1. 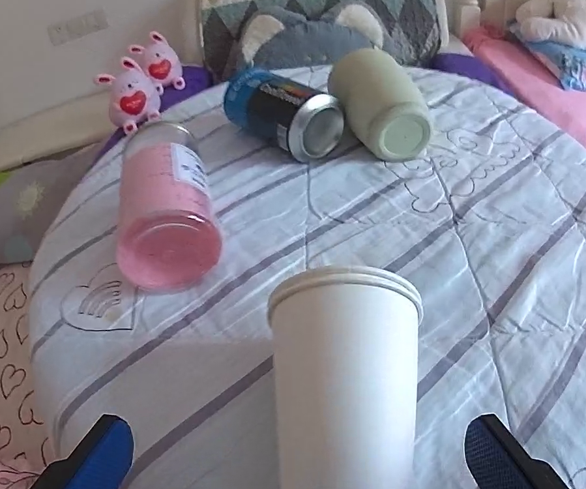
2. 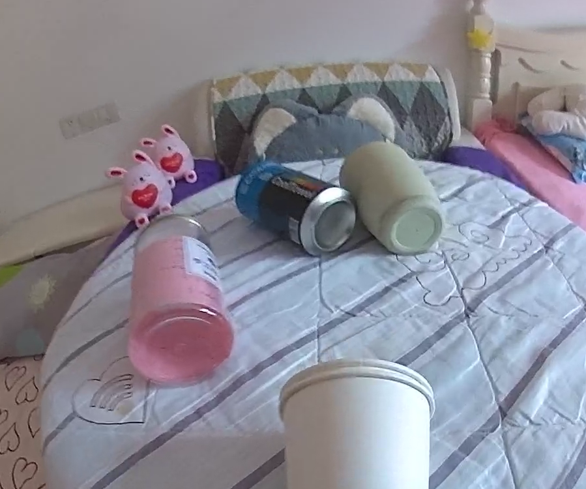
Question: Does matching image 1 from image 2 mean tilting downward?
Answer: yes

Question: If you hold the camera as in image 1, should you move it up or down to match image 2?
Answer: up

